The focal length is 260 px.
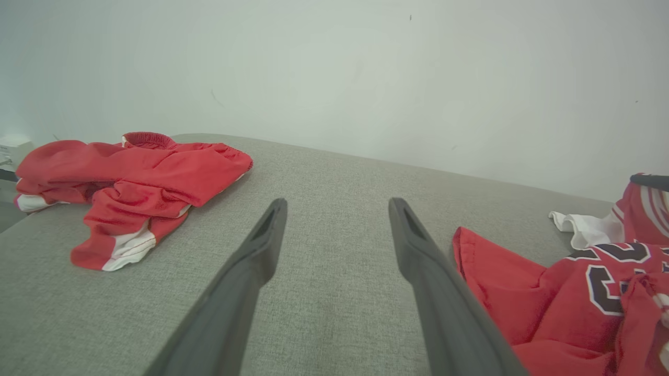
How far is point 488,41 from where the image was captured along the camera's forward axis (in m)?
0.50

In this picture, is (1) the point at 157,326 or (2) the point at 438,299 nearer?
(2) the point at 438,299

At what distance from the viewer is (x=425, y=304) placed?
72mm

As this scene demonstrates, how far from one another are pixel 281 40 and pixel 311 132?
0.20 meters

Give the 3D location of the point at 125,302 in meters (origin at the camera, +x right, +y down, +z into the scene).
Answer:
(-0.156, 0.077, 0.179)

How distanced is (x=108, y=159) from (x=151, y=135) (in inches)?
4.72

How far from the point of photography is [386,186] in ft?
1.18

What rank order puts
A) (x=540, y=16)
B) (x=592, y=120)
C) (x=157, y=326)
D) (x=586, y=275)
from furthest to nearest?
(x=592, y=120)
(x=540, y=16)
(x=586, y=275)
(x=157, y=326)

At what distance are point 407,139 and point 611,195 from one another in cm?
59.6

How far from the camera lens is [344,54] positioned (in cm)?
52.2

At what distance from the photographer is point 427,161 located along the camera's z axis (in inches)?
24.91

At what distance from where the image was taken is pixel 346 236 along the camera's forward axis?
0.26m

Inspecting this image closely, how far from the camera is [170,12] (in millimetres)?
495

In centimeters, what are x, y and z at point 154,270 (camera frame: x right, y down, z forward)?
(-14.9, 5.8, 20.2)

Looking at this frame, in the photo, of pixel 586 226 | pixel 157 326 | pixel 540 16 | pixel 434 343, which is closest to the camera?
pixel 434 343

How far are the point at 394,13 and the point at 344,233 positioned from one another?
47.1 cm

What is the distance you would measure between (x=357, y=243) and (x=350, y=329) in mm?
86

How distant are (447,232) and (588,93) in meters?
0.57

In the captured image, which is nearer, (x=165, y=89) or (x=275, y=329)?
(x=275, y=329)

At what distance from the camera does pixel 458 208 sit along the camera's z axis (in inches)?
13.28

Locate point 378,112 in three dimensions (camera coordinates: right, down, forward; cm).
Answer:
(9.9, -20.3, 57.8)

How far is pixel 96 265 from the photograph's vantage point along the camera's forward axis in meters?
0.19

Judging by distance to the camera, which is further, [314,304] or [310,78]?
[310,78]
